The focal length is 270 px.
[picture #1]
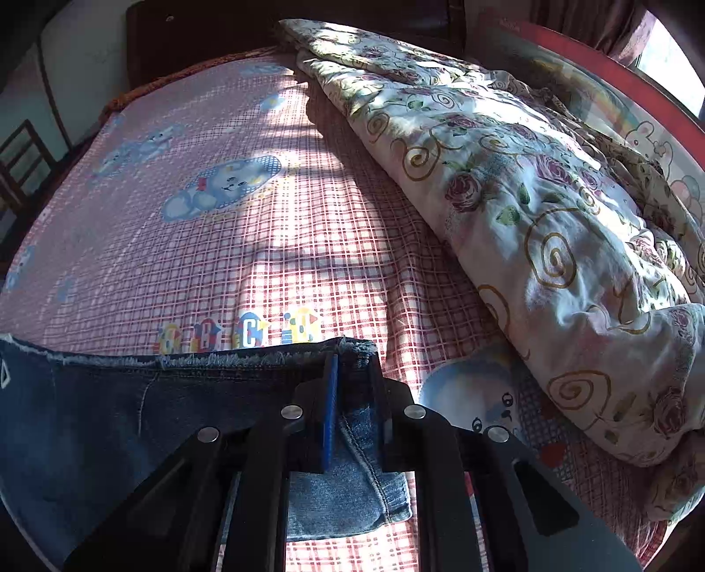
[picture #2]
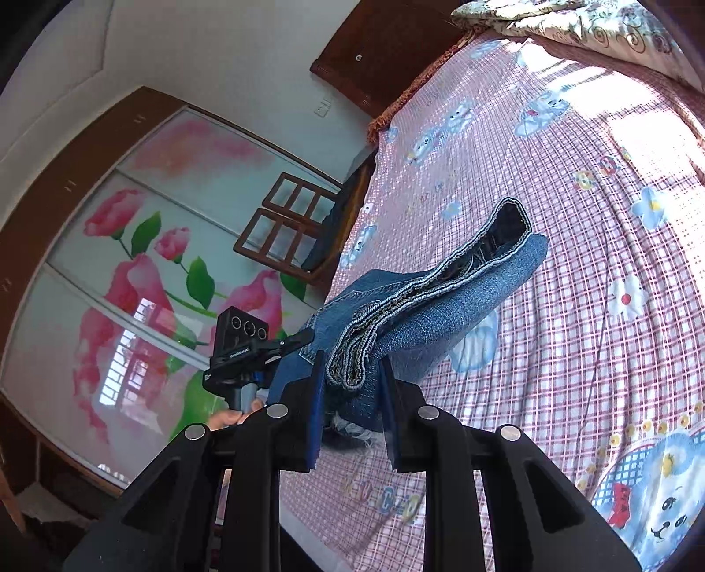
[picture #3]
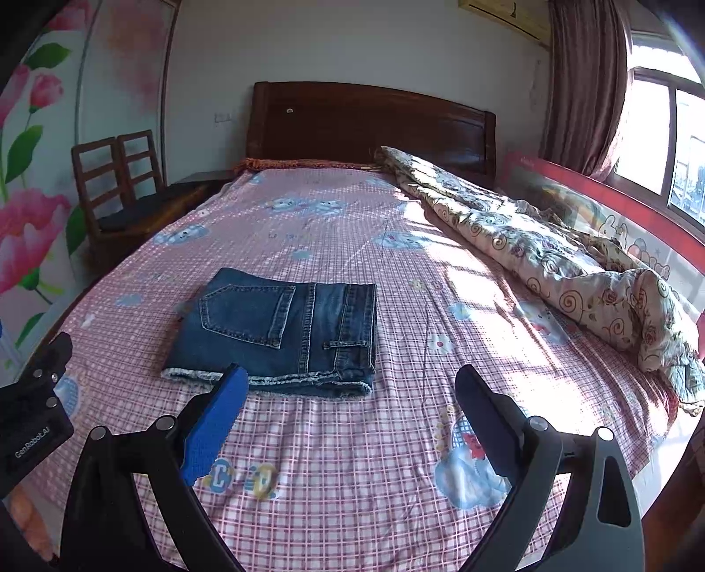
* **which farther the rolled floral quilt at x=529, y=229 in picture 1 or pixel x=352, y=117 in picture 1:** Pixel x=352, y=117 in picture 1
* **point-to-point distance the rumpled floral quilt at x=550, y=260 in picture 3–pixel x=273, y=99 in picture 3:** 185cm
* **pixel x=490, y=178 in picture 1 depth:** 22cm
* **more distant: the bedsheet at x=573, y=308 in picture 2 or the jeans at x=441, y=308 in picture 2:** The bedsheet
